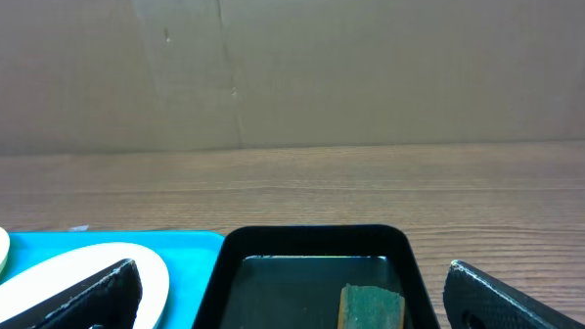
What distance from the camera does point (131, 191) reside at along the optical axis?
527 millimetres

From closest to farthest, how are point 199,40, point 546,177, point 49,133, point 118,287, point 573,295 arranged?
point 118,287
point 573,295
point 546,177
point 199,40
point 49,133

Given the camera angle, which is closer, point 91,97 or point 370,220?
point 370,220

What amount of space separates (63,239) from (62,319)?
0.43 metres

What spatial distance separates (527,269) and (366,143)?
353 mm

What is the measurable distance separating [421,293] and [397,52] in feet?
1.37

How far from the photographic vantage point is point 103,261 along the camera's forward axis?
1.154ft

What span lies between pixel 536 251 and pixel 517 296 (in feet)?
1.17

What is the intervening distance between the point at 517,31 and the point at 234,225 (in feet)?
1.79

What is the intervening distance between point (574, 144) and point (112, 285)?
0.75 metres

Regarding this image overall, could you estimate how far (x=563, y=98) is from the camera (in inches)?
22.06

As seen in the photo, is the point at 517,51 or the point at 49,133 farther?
the point at 49,133

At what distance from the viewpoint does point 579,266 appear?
12.74 inches

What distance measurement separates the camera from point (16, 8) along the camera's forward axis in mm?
550

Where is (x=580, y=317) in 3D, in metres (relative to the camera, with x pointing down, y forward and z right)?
(0.132, 0.275, 0.248)

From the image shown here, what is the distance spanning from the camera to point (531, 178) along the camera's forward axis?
0.48m

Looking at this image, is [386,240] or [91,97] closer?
[386,240]

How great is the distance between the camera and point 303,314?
0.29m

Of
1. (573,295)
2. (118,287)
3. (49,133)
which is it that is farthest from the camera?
(49,133)

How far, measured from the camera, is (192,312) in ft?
0.99

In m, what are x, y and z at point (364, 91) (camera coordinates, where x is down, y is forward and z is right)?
(-0.134, 0.581, 0.132)

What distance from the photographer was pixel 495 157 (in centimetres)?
54.5

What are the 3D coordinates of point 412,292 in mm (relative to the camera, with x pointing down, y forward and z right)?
(113, 282, 106)
